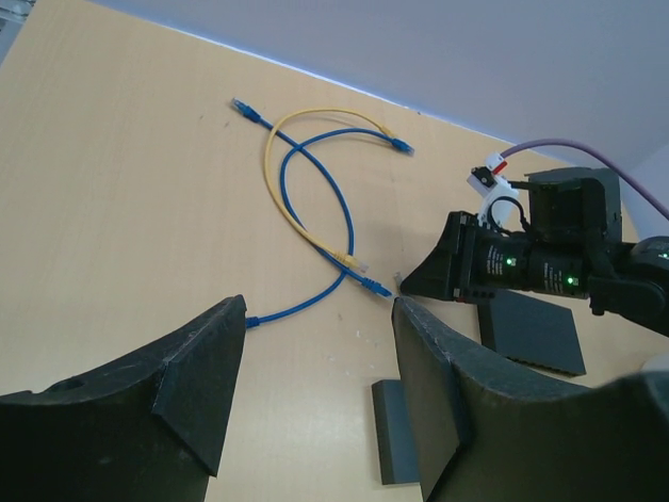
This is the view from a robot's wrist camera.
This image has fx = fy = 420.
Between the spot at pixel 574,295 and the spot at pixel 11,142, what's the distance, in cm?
Somewhere around 57 centimeters.
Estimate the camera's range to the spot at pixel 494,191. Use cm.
It's 44 centimeters away.
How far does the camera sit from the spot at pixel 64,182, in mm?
Looks like 420 millimeters.
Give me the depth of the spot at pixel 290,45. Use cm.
62 centimeters.
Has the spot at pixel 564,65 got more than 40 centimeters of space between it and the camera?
Yes
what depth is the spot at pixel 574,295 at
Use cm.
I'd estimate 39 centimeters.
